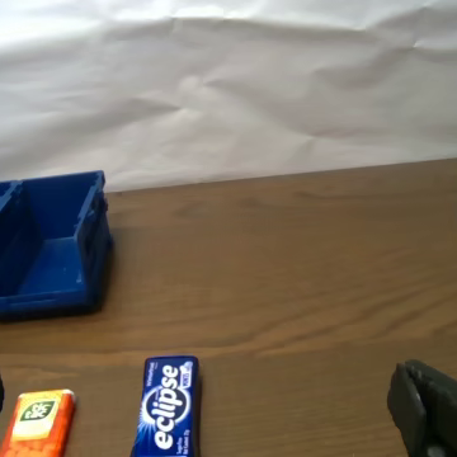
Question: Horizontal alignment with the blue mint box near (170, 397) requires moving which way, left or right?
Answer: left

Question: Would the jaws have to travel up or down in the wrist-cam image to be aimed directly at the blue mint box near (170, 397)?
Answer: down

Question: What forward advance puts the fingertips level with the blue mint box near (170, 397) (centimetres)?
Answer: 11.1

